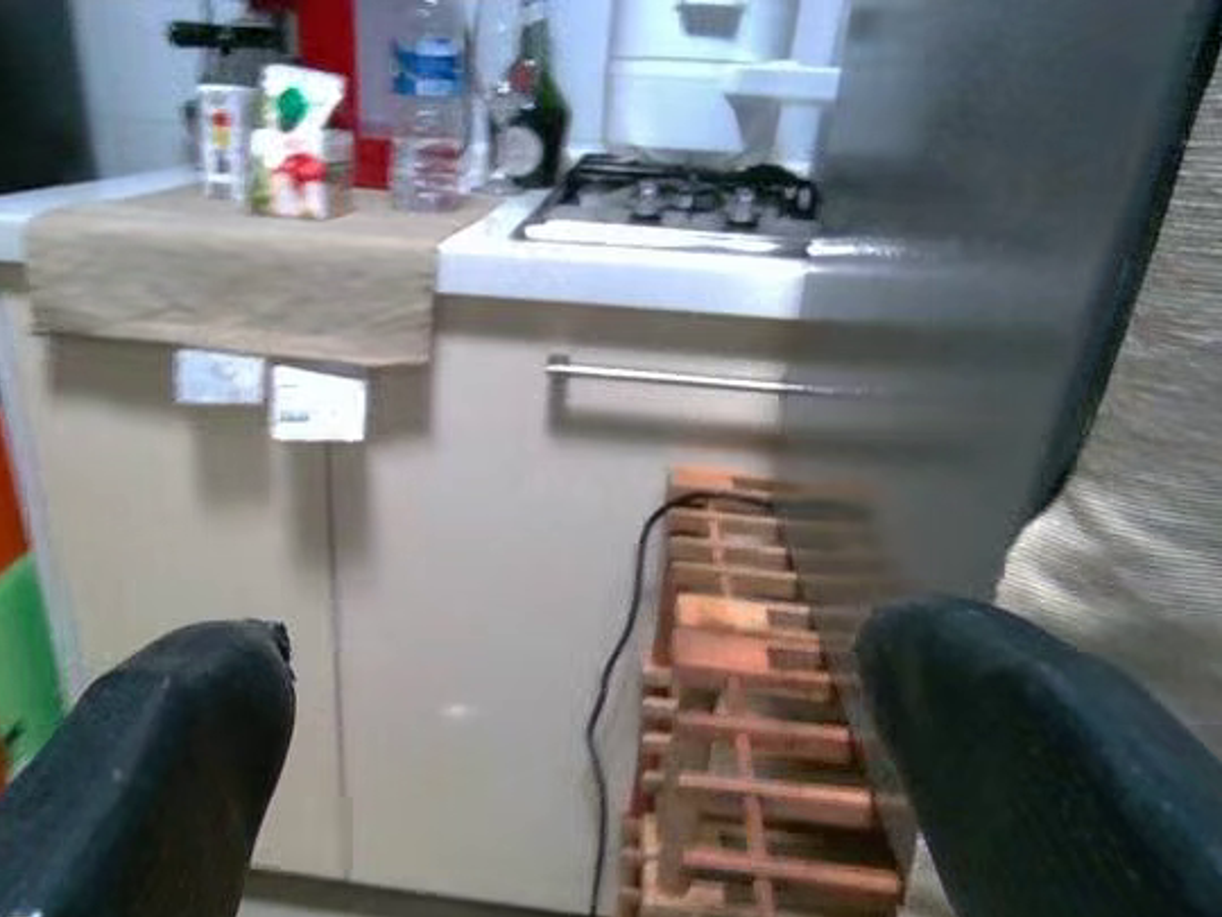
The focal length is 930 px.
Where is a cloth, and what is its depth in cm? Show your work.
Pixel: (177, 270)
Edge pixels: (31, 252), (433, 283)
Apparent size = sqrt((433 - 31)^2 + (283 - 252)^2) = 403 px
Actual size ≈ 30.8 cm
Distance from the camera = focal length * actual size / apparent size = 930 * 30.8 / 403 = 71.1 cm
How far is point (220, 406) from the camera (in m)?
0.754
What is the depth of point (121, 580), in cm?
85.0
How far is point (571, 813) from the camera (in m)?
0.912
